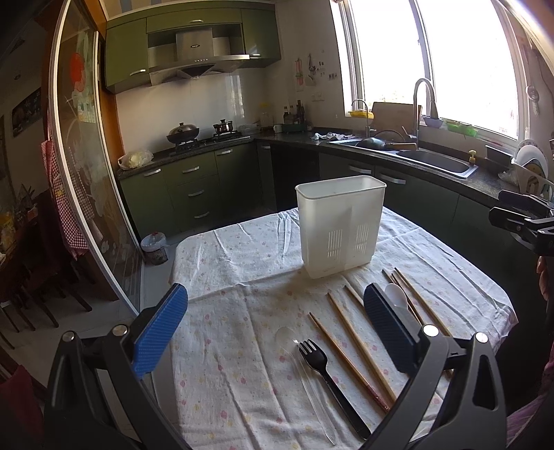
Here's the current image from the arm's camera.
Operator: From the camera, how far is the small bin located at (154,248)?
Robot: The small bin located at (154,248) lies at roughly 1565 millimeters from the camera.
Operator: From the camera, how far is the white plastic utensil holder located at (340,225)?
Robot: The white plastic utensil holder located at (340,225) lies at roughly 320 millimeters from the camera.
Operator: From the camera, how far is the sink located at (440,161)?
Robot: The sink located at (440,161) lies at roughly 857 millimeters from the camera.
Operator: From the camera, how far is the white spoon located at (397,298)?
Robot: The white spoon located at (397,298) lies at roughly 294 millimeters from the camera.
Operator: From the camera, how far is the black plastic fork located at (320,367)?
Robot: The black plastic fork located at (320,367) lies at roughly 218 millimeters from the camera.
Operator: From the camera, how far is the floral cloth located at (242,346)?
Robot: The floral cloth located at (242,346) lies at roughly 263 millimeters from the camera.
